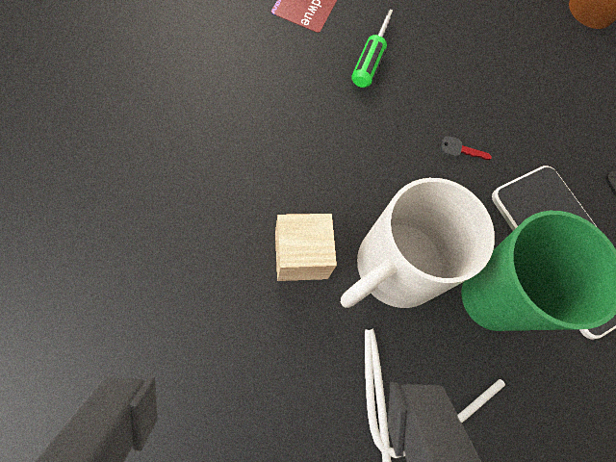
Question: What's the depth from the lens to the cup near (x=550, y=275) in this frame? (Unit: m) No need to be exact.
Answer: 0.35 metres

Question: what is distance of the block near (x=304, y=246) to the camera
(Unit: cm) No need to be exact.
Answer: 33 centimetres

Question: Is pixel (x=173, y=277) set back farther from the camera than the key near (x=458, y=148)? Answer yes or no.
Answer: no

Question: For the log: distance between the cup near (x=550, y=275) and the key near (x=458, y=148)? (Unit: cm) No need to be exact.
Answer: 14 centimetres

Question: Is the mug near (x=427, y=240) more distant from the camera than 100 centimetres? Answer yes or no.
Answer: no

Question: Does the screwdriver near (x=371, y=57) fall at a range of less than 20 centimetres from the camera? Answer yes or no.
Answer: no

